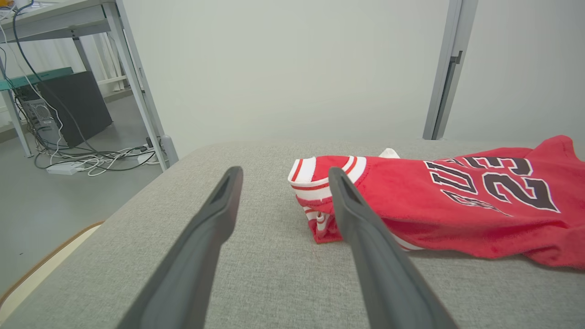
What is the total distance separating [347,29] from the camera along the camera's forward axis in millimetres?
610

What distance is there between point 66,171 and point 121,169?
1.120ft

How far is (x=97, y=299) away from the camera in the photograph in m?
0.198

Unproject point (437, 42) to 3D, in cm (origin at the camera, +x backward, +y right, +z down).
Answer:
(-58.5, 38.9, -31.5)

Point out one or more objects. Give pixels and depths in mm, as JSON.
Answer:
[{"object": "desk", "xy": [68, 18], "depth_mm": 881}]

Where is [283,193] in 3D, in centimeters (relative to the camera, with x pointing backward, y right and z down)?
(-31.1, -1.2, 4.8)

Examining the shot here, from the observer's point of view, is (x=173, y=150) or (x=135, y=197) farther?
(x=173, y=150)

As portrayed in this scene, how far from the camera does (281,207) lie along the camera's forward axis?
28.8 cm

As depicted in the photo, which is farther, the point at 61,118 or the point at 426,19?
the point at 61,118

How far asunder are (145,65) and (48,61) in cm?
247.7

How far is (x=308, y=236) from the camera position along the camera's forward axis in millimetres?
245

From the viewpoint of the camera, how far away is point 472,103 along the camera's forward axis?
2.116 ft

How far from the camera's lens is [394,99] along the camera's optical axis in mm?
676

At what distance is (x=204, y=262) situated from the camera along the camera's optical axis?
0.216 feet

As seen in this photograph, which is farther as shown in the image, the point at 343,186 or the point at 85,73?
the point at 85,73

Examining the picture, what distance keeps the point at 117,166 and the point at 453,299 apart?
61.25 inches

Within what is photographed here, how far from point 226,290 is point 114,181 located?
49.31 inches

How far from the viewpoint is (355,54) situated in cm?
63.6
